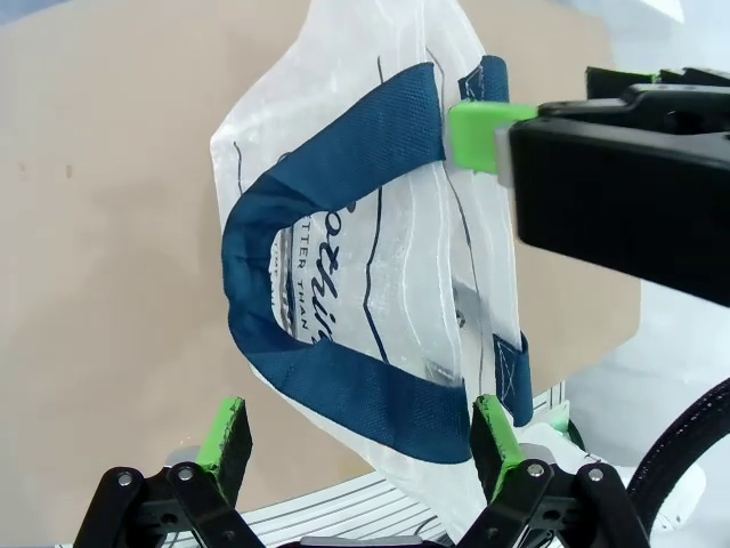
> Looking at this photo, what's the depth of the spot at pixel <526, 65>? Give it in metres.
It's about 0.533 metres away.
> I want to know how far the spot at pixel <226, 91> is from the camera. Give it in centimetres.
About 36.4 centimetres from the camera.
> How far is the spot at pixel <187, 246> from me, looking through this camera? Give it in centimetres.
The camera is 37.1 centimetres from the spot at pixel <187, 246>.
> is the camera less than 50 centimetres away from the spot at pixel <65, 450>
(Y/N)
Y
